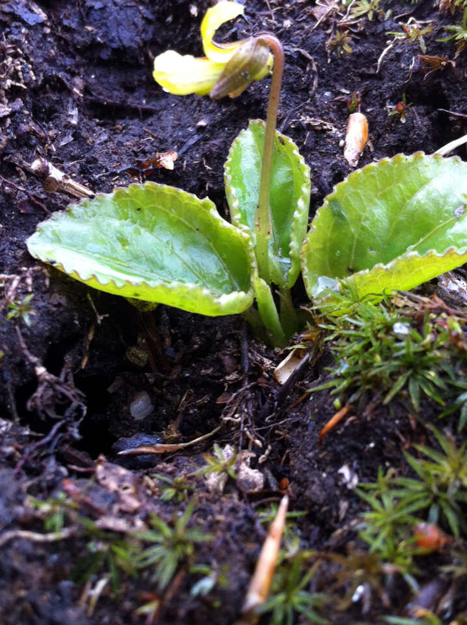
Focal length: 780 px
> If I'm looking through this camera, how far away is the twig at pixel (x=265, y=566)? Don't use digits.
Three inches.
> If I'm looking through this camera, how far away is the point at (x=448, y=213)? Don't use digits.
Four inches.
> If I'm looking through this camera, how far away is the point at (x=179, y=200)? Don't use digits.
Four inches.
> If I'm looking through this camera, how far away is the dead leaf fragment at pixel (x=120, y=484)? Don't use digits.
Three inches.
